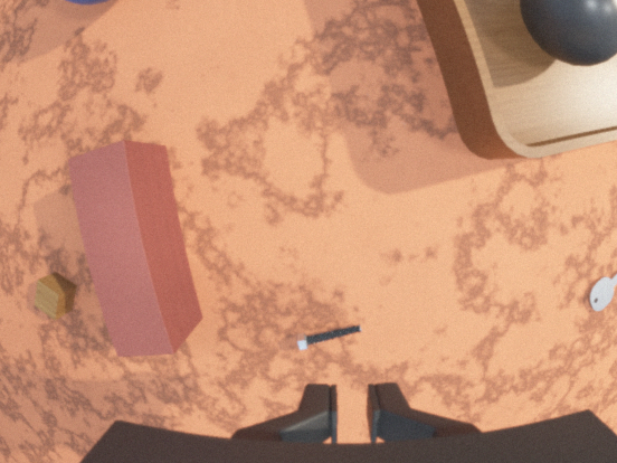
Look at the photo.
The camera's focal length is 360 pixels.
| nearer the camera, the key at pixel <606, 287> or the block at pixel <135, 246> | block |
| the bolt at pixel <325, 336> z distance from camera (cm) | 19.6 |
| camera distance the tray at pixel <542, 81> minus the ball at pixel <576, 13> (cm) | 5.7 |
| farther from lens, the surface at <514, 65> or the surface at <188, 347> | surface at <188, 347> |
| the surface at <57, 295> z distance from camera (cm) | 18.6 |
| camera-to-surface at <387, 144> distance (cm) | 18.4 |
